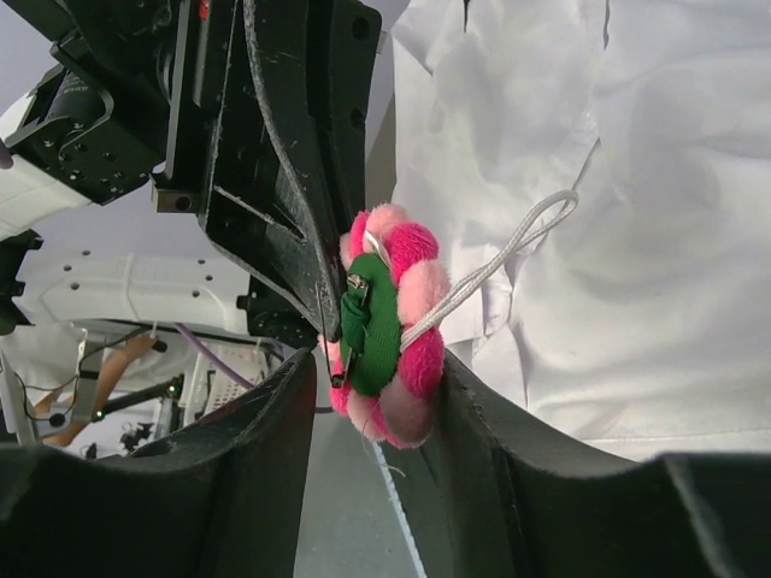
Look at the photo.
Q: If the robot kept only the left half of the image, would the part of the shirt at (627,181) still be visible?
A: No.
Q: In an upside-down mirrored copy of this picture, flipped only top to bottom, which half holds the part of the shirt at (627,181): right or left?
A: Right.
